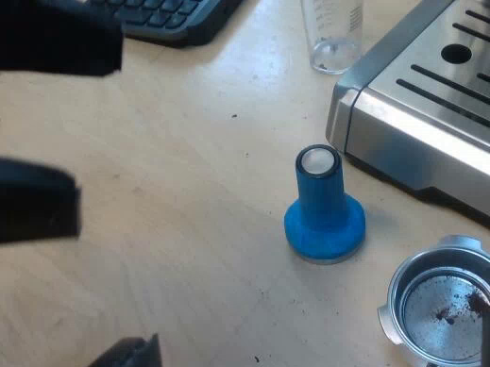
1. Exceeds 3 inches in width: the blue tamper?
(A) No
(B) Yes
A
2. For this image, determine the depth of the table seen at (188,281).
(A) 14 inches
(B) 26 inches
(C) 49 inches
A
3. Estimate the camera's range to the holder.
(A) 7 inches
(B) 11 inches
B
